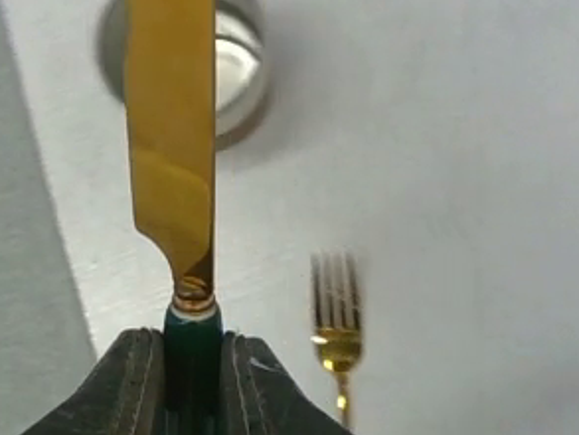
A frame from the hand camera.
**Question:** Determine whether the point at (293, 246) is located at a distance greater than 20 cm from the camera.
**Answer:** yes

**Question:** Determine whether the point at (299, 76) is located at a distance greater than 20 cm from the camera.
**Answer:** yes

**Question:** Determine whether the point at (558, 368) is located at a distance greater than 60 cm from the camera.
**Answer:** no

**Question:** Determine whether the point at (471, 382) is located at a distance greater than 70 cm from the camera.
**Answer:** no

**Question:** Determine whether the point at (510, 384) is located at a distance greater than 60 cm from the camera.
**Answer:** no

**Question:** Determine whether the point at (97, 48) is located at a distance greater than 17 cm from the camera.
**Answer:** yes

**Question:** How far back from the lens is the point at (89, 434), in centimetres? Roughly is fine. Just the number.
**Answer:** 9

